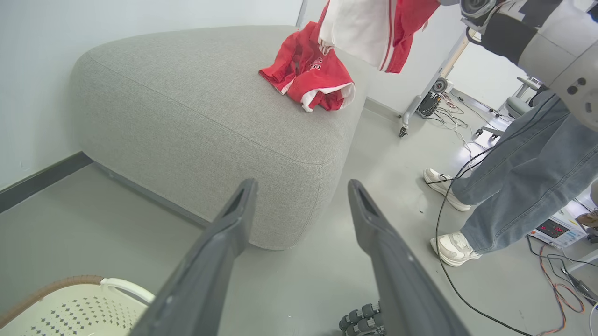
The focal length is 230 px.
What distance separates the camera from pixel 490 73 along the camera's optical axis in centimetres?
320.0

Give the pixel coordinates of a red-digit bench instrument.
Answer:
(554,230)

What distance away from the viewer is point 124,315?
13.63 inches

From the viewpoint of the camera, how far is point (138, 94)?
0.370 m

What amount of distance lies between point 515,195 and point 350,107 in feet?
1.941

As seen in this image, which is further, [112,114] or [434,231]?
[434,231]

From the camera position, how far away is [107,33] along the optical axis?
17.96 inches

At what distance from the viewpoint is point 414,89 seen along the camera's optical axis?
149.2cm

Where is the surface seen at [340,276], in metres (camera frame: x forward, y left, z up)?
(0.630, -0.114, -0.278)

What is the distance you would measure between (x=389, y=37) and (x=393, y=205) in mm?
699

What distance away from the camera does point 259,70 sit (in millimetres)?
489

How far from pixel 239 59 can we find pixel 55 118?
16.26 inches

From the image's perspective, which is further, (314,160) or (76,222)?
(76,222)

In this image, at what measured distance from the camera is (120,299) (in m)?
0.320

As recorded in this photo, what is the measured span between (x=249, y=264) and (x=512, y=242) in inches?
32.72

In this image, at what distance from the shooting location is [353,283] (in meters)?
0.628

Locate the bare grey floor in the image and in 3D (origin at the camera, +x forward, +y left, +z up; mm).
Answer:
(396,186), at (1033, -443, -37)

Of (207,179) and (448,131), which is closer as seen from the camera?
(207,179)

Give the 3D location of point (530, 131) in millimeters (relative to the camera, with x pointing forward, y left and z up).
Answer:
(728, -784, 159)
